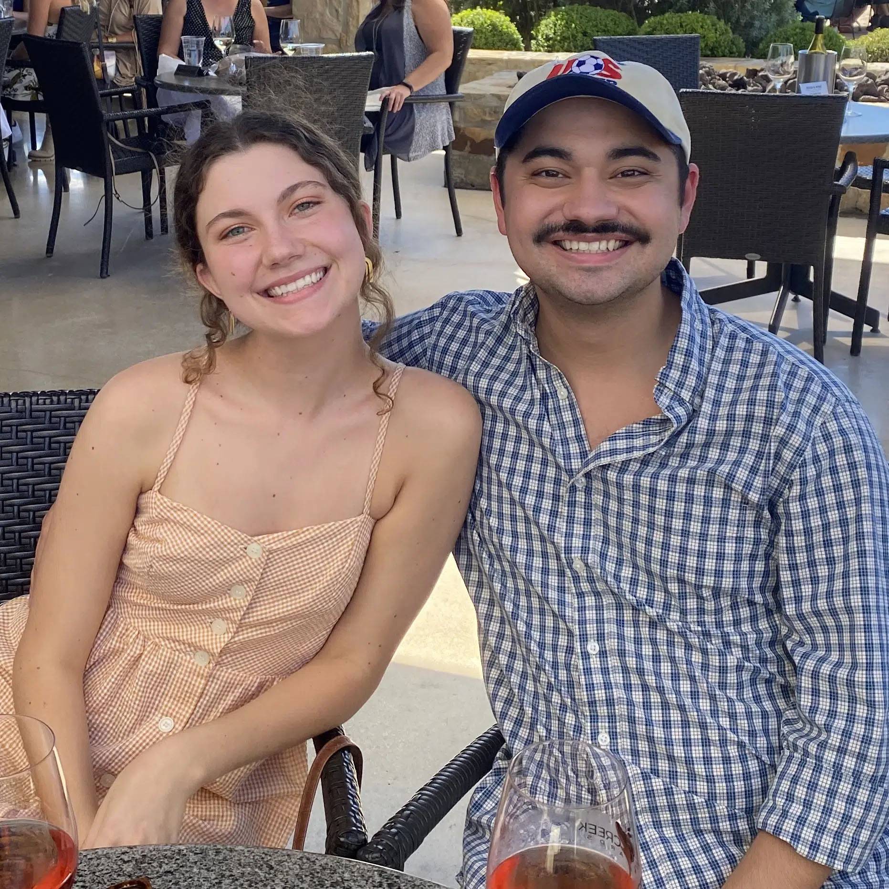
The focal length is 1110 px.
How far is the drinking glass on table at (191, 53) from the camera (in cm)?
574.6
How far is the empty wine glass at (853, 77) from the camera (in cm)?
496.1
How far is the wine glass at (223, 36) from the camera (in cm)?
580.9
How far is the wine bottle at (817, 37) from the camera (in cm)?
512.9
